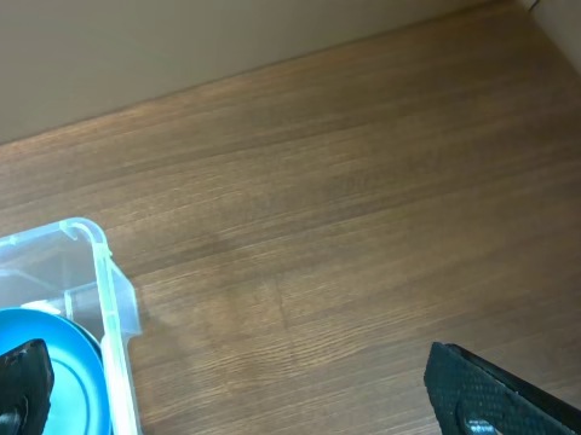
Give the depth of pixel column 525, row 413 relative to the camera.
=> Around 6.9cm.
From this vantage point, how far off is pixel column 23, row 128?
=> Looks like 47.2cm.
Give an estimate of the distance between pixel column 161, row 59 and pixel column 525, row 413.
=> About 50.1cm apart.
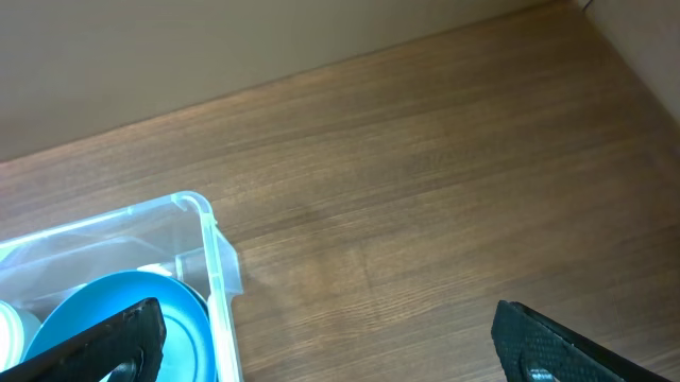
Give the depth of pixel column 35, row 122 relative to the camera.
=> Around 46.3cm.
From this vantage point, how far off is pixel column 125, row 215?
=> Looks like 32.2cm.
Give an estimate of the distance between pixel column 422, row 363 and pixel column 661, row 272.
=> About 30.9cm apart.
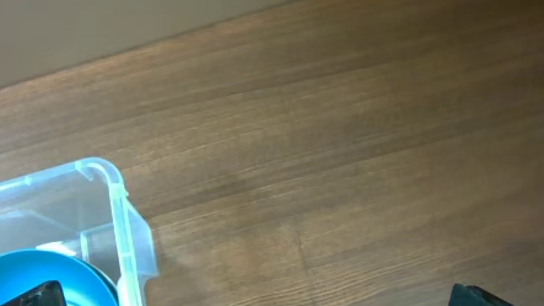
Give the depth of pixel column 70, row 48 relative to the camera.
=> Around 49.6cm.
From this vantage point, how far off is pixel column 423, row 79?
=> Looks like 50.0cm.
Give an estimate of the distance between pixel column 520, row 165 and pixel column 70, row 48.
=> About 55.6cm apart.
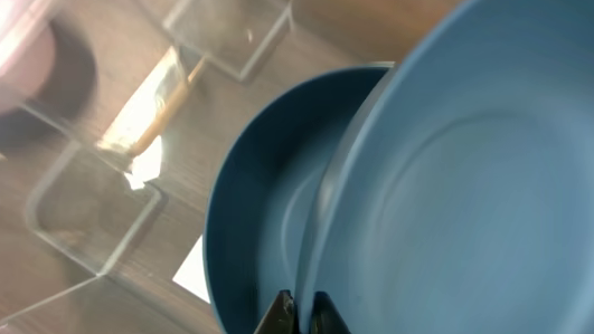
Give the depth of pixel column 300, row 57 relative to the camera.
=> Around 28.2cm.
From this vantage point, how far off is pixel column 408, row 212?
=> Looks like 11.1cm.
Give an estimate of the distance between pixel column 300, row 57 and pixel column 45, row 12.
=> About 20.1cm apart.
